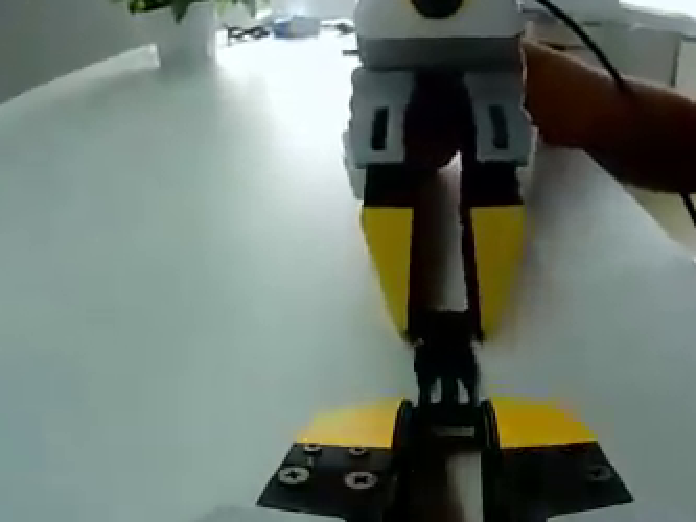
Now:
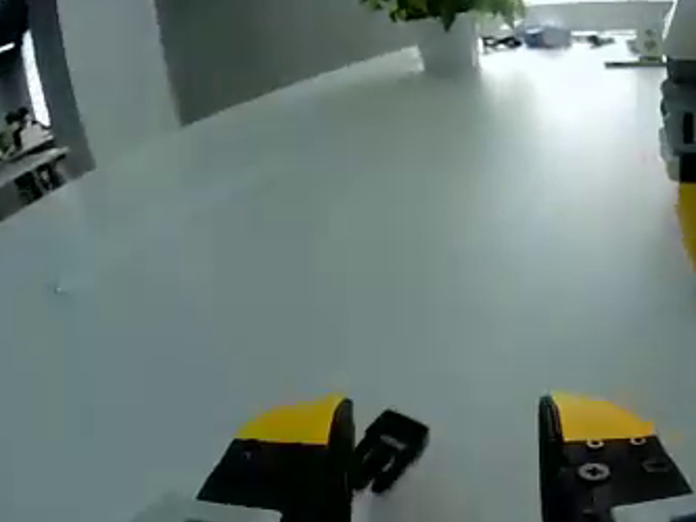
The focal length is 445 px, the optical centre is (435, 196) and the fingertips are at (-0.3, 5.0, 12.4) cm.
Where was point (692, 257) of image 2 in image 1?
[391, 309]
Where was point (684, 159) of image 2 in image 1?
[371, 173]
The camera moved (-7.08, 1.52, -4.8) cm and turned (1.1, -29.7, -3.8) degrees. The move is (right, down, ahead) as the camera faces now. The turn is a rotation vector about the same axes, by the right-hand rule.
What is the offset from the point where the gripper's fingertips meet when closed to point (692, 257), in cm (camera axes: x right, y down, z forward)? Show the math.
In image 1: (391, 309)
Lens distortion: too large to triangulate
Depth by eye ≈ 19.8 cm
Right of the camera ≈ 13.1 cm
Down from the camera ≈ 3.1 cm
From the fingertips = (right, down, depth) − fingertips = (13.1, 3.1, 19.8) − (-0.3, 5.0, 12.4) = (13.4, -1.9, 7.4) cm
Between the fingers? no
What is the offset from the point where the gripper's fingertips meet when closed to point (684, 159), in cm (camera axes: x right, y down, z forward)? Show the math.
In image 1: (371, 173)
Lens distortion: too large to triangulate
Depth by eye ≈ 22.1 cm
Right of the camera ≈ 13.9 cm
Down from the camera ≈ -2.1 cm
From the fingertips = (right, down, depth) − fingertips = (13.9, -2.1, 22.1) − (-0.3, 5.0, 12.4) = (14.2, -7.1, 9.7) cm
Between the fingers? no
